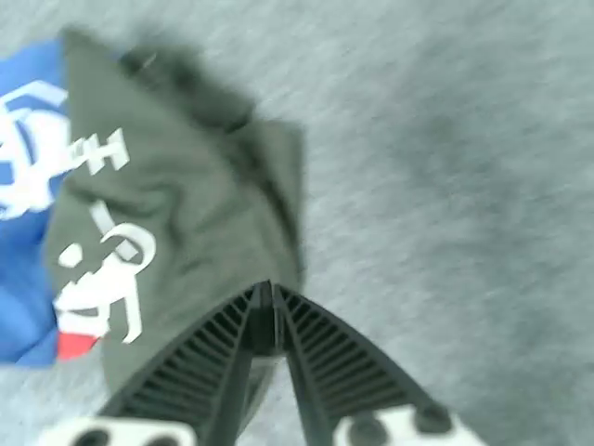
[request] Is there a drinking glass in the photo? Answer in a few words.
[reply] No, there isn't
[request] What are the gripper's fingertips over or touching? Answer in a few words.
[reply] Dark olive fabric
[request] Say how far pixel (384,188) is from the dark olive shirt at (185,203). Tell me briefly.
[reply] From pixel (384,188) to the dark olive shirt at (185,203) it is 0.127 m.
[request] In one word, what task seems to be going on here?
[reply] Folding
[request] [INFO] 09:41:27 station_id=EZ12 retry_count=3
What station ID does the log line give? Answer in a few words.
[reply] EZ12
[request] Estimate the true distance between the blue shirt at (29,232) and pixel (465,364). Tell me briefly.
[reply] The Euclidean distance from the blue shirt at (29,232) to pixel (465,364) measures 0.278 m.
